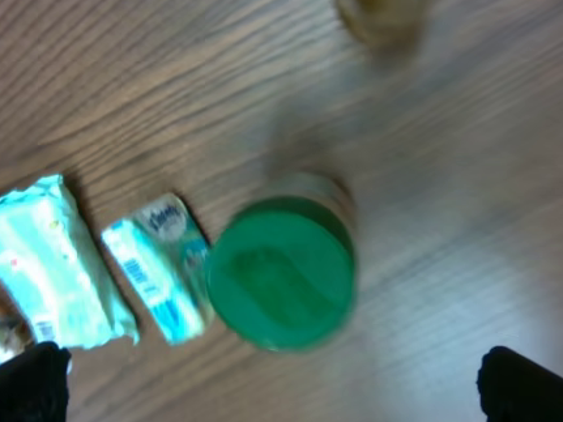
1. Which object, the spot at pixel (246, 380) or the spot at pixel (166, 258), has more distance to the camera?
Of the spot at pixel (246, 380) and the spot at pixel (166, 258), the more distant from the viewpoint is the spot at pixel (246, 380).
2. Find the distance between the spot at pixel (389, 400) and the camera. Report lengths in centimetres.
The spot at pixel (389, 400) lies at roughly 28.5 centimeters from the camera.
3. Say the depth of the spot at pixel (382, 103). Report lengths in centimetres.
The estimated depth of the spot at pixel (382, 103) from the camera is 23.2 centimeters.
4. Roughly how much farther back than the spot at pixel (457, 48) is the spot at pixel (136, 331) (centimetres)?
The spot at pixel (136, 331) is more remote from the camera than the spot at pixel (457, 48) by 7.9 centimeters.
